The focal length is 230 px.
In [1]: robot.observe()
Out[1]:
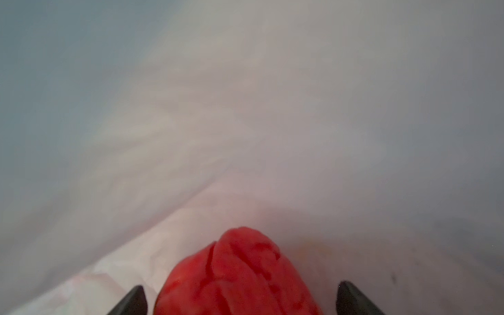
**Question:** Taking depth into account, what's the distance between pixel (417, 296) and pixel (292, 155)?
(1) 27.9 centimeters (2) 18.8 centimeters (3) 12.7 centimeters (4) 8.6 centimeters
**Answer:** 4

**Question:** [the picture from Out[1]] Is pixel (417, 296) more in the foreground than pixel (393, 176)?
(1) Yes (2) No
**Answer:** 1

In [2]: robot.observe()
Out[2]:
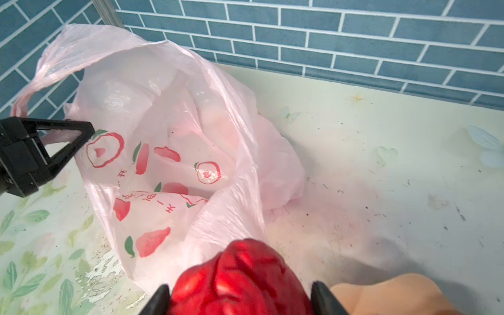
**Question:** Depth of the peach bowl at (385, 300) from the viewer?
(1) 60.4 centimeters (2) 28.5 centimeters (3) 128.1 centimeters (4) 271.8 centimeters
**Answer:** 2

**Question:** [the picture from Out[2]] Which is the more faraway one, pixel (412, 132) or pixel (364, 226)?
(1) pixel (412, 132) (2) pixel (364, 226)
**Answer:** 1

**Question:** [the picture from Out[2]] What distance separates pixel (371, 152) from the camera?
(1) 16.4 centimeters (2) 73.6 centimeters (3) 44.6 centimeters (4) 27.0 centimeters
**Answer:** 3

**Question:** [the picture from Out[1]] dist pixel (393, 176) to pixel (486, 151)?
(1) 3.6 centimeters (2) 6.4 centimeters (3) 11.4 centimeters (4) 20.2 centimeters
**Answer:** 1

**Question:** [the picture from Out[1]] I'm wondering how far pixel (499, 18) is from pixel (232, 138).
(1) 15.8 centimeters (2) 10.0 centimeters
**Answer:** 1

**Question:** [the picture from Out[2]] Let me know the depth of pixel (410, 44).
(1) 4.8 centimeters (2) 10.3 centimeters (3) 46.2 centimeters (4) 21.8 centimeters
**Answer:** 3

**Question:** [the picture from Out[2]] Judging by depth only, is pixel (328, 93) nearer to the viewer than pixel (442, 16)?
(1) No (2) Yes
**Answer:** 1

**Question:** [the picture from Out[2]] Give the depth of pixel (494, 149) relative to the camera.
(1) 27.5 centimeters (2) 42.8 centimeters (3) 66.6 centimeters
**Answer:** 2

